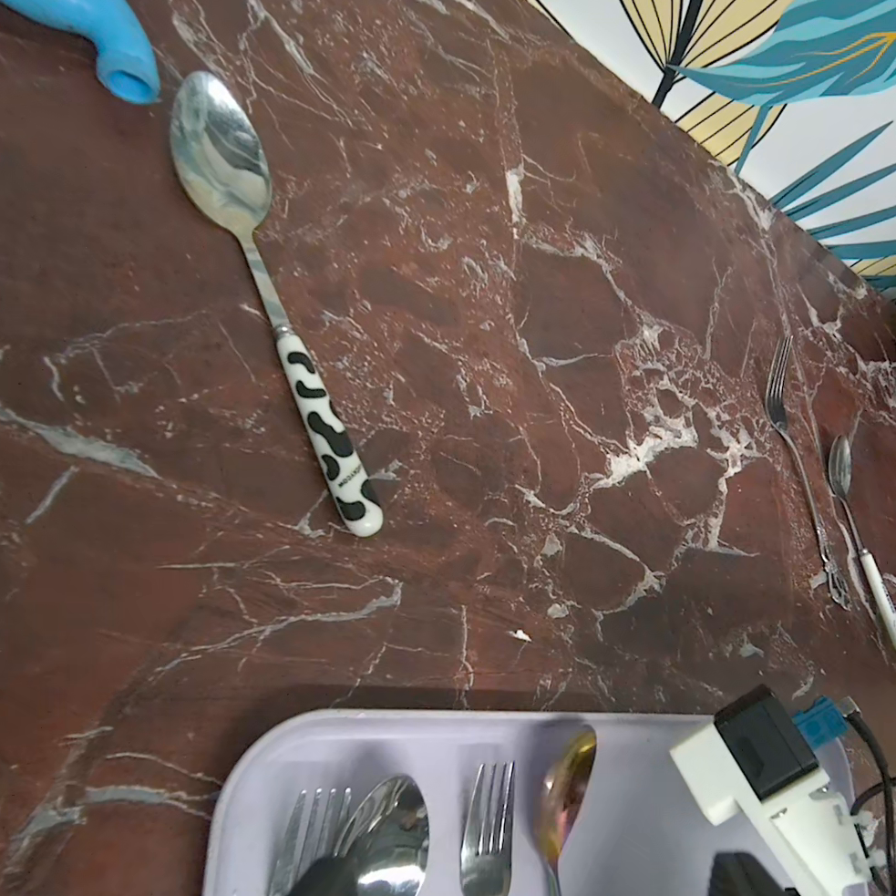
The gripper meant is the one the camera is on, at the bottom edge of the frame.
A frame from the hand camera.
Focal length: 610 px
Q: Test item: indicate whether the cow-patterned spoon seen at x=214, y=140 is located left or right of the gripper.
A: Left.
Q: For the next grasp on the black-and-white handle seen at x=347, y=478, shift left or shift right?
A: Left.
Q: How far should I advance the hand so its fingertips are level with the black-and-white handle seen at x=347, y=478? Roughly is fine.
A: Around 16 cm.
Q: What is the remaining forward travel for the fingers to reach the cow-patterned spoon? Roughly is fine.
A: Around 22 cm.
Q: Up or down, and how much, to bring the fingers in line with the cow-patterned spoon in the wrist camera picture? Roughly is fine.
A: 11 cm up.
